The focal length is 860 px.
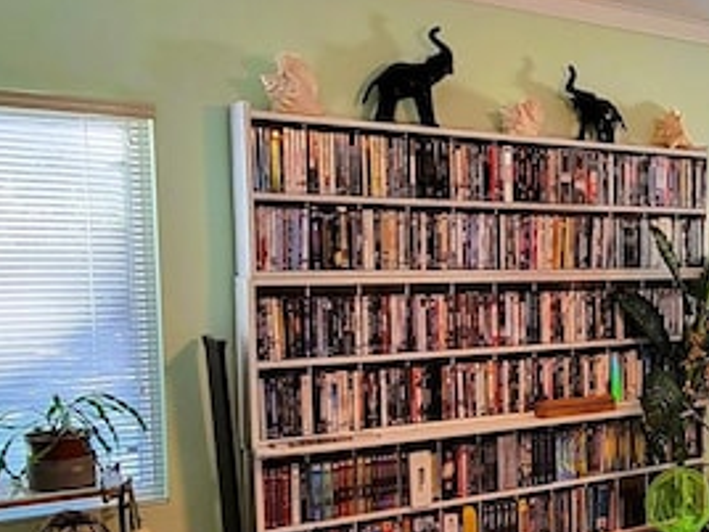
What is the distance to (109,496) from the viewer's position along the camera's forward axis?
8.02 ft

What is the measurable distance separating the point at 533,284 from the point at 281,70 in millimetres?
1199

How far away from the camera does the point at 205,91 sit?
282 centimetres

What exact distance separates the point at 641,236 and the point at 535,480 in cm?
106

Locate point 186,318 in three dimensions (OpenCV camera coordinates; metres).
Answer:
(-0.52, 0.17, 2.81)

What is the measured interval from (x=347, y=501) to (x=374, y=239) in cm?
87

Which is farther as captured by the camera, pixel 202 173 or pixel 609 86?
pixel 609 86

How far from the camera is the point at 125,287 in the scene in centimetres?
275

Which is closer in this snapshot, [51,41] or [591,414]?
[51,41]

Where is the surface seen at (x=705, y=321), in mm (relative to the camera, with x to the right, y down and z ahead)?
(1402, 221, 3310)

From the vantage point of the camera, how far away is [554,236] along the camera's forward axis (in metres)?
3.19

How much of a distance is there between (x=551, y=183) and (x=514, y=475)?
1.09 meters

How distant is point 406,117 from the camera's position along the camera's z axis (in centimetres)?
307

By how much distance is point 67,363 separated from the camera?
2.69m

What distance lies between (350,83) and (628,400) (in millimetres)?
1642

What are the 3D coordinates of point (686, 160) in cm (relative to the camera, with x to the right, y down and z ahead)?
(138, -44, 348)

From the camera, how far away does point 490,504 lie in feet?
10.1

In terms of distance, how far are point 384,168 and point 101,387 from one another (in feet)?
3.70

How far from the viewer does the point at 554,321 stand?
127 inches

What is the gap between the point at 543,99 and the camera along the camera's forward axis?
11.0 feet

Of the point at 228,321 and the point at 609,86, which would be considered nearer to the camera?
the point at 228,321
